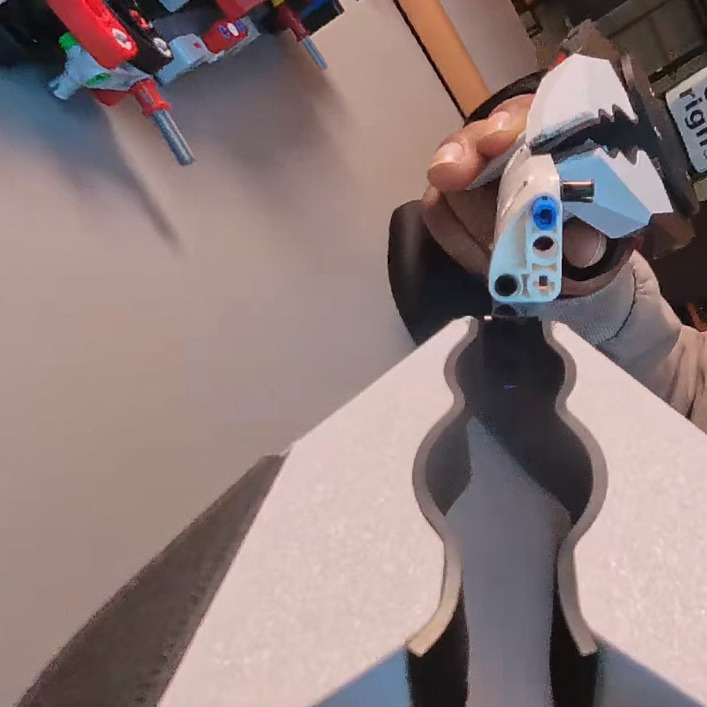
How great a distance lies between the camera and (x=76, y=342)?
0.17 meters

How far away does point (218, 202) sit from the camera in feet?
0.82

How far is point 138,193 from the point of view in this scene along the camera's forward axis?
21.9cm

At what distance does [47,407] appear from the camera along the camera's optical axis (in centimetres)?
16.0

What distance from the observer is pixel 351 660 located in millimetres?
69

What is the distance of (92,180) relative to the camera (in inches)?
8.10

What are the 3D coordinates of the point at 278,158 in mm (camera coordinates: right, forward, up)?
(-25, 301, 78)

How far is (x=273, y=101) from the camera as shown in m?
0.33

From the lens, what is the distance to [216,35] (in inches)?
10.42

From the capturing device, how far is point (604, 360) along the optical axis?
10.9 cm
